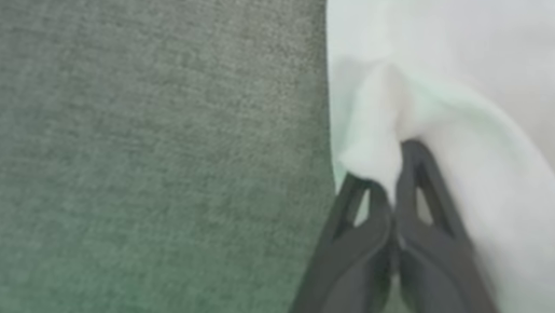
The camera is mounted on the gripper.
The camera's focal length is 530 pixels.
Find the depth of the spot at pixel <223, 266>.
About 11.0 centimeters.
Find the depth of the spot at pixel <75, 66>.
About 10.8 centimeters.
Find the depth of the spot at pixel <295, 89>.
About 11.2 centimeters.
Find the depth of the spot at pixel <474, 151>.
About 9.1 centimeters.
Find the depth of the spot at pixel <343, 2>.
About 10.6 centimeters.
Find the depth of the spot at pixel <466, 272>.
About 6.8 centimeters.
